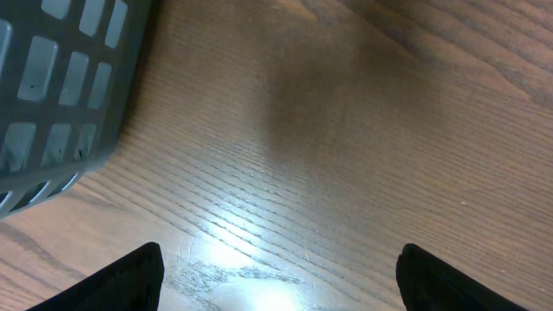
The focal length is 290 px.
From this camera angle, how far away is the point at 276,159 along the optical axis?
8.38 inches

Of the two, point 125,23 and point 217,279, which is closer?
point 125,23

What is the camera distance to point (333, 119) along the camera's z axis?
20.9 cm

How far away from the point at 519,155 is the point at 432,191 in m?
0.066

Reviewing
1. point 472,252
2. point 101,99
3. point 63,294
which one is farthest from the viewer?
point 472,252

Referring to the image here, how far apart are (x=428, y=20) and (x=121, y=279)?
23.2cm

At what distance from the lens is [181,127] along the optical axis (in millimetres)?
215

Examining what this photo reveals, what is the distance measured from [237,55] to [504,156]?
20.4cm

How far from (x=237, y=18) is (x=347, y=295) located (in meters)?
0.220

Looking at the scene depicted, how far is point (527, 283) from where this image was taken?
20.7 centimetres

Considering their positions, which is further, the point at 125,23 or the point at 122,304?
the point at 125,23

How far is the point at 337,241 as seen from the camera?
214 millimetres

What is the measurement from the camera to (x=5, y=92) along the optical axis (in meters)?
0.108

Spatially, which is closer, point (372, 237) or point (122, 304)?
point (122, 304)

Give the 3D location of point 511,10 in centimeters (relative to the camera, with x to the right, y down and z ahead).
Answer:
(16.2, -10.0, 19.8)

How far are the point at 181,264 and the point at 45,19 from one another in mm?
175

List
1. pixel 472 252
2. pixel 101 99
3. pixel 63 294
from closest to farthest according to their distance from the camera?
pixel 63 294 < pixel 101 99 < pixel 472 252

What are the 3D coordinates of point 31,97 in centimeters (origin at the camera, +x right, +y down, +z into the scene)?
(-10.2, -2.4, 12.0)

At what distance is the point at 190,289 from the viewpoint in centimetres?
22.2

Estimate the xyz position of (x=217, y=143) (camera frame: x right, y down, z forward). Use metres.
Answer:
(-0.044, -0.009, 0.215)

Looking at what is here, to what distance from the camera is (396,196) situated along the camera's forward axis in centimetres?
20.9

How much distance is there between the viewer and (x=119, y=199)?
0.221 meters

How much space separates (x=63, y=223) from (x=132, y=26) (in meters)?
0.160
